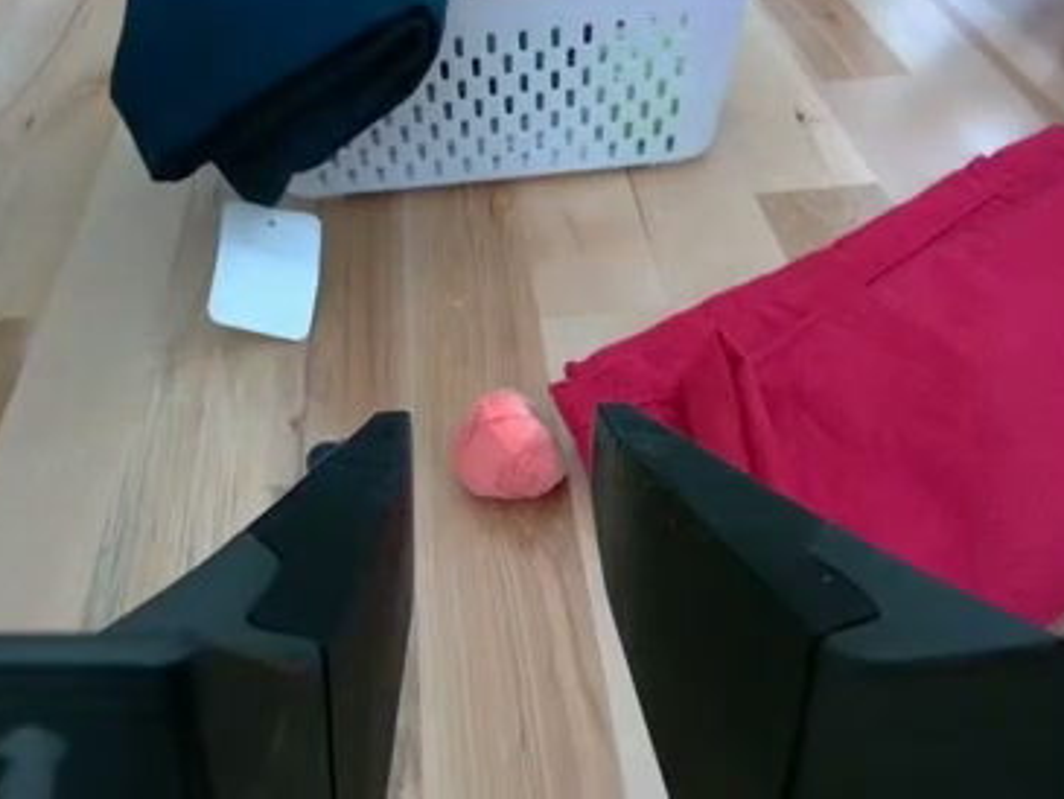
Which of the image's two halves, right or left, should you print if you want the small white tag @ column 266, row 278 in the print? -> left
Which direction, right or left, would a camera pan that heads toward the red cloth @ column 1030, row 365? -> right
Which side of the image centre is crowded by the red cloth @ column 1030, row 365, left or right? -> right
